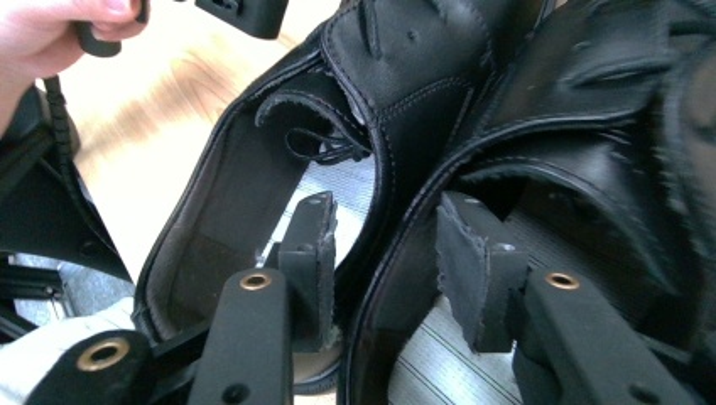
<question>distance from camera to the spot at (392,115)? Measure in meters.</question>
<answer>Roughly 0.120 m</answer>
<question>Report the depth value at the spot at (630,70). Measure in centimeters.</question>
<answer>Roughly 9.0 cm</answer>
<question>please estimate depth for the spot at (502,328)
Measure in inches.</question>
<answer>Roughly 3.1 in</answer>
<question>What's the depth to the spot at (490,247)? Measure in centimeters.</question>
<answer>Roughly 7.3 cm</answer>
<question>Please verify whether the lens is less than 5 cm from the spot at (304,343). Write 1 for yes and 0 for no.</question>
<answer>0</answer>
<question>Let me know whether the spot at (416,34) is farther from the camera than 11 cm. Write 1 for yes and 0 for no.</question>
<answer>1</answer>
